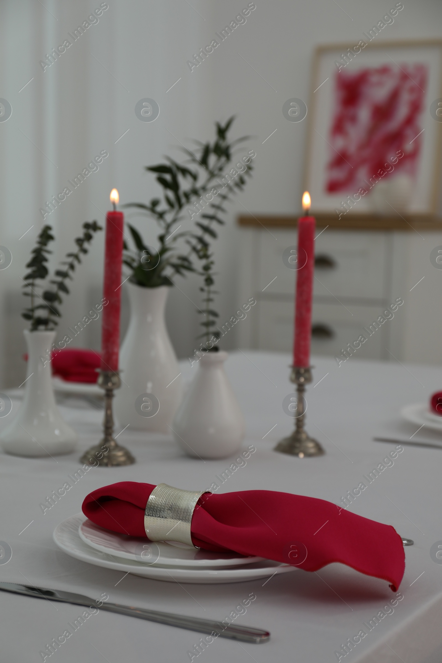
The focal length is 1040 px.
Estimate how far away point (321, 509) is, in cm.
90.1
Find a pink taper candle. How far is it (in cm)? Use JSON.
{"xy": [112, 287], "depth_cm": 116.1}
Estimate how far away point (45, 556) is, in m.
0.902
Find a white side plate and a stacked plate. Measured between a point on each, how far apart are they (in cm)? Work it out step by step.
White side plate: at (156, 571), depth ≈ 84.4 cm
Stacked plate: at (157, 555), depth ≈ 88.0 cm
Offset across the image ≈ 0.5 cm
Depth offset = 88.0 − 84.4 = 3.6 cm
Total distance = √(offset across the image² + depth offset²) = √(0.5² + 3.6²) = 3.6 cm
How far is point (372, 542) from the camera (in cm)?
86.7
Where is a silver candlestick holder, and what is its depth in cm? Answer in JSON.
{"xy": [108, 441], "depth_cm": 117.9}
